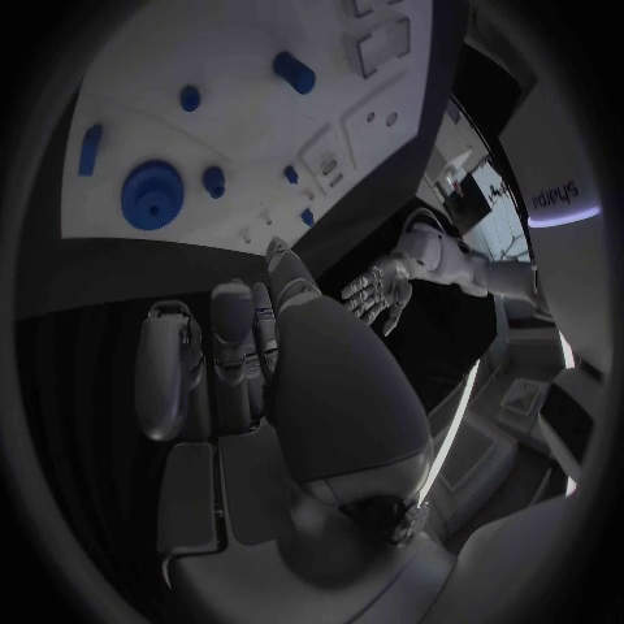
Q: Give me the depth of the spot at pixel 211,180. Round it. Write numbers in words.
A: fourteen centimetres
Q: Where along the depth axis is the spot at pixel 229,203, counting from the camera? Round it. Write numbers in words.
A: nineteen centimetres
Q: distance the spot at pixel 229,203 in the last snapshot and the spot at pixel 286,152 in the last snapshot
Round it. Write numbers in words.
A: nine centimetres
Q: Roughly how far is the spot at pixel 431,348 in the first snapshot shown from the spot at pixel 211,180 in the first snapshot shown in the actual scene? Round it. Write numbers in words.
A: one hundred thirty-one centimetres
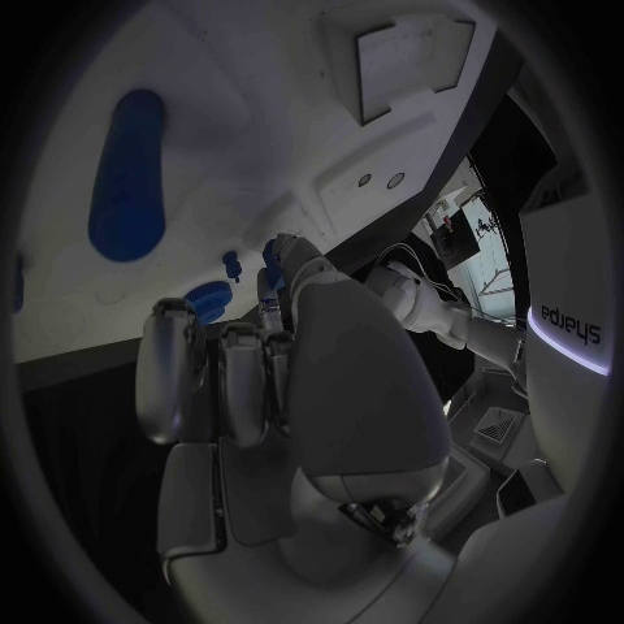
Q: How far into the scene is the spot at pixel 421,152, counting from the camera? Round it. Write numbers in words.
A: twelve centimetres
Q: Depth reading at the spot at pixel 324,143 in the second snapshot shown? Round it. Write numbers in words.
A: nine centimetres
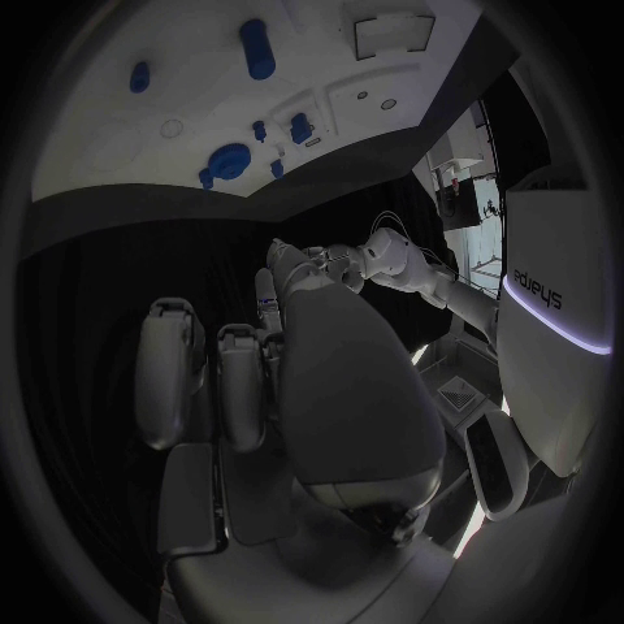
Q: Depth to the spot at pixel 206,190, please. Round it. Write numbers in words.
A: twenty-five centimetres
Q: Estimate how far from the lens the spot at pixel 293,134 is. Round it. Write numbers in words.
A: seventeen centimetres
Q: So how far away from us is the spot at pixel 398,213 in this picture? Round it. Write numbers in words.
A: one hundred eleven centimetres
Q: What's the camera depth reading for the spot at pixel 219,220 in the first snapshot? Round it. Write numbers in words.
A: twenty centimetres
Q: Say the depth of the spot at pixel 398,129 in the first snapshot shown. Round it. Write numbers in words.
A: twenty-one centimetres
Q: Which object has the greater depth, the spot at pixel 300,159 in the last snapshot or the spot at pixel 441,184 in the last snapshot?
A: the spot at pixel 441,184 in the last snapshot
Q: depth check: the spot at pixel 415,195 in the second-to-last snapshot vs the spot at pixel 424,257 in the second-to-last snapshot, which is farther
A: the spot at pixel 424,257 in the second-to-last snapshot
